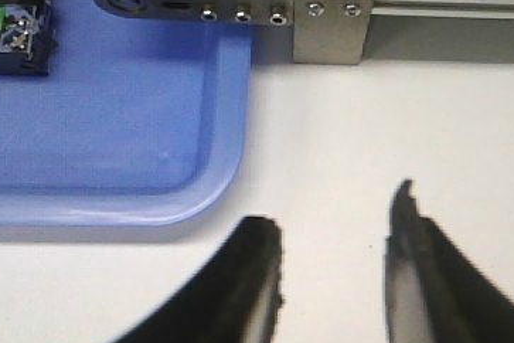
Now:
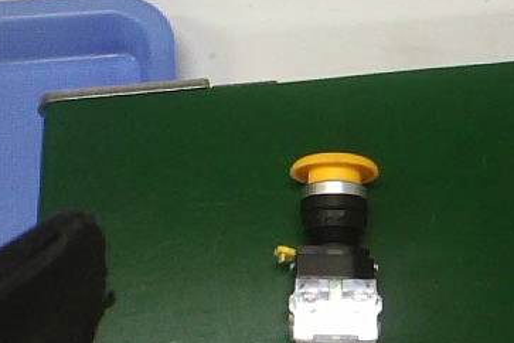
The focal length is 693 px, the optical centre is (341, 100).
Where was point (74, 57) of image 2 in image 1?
out of view
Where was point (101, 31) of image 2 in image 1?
out of view
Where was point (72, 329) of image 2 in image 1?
on the gripper
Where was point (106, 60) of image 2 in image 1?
out of view
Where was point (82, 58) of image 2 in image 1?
out of view
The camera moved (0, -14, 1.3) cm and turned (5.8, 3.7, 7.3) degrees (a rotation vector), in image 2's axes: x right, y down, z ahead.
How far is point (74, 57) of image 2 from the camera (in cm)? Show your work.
Same point in image 1: out of view, so can't triangulate
Estimated depth ≈ 40.7 cm
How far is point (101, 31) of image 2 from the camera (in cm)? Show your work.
Same point in image 1: out of view, so can't triangulate
Estimated depth ≈ 39.7 cm
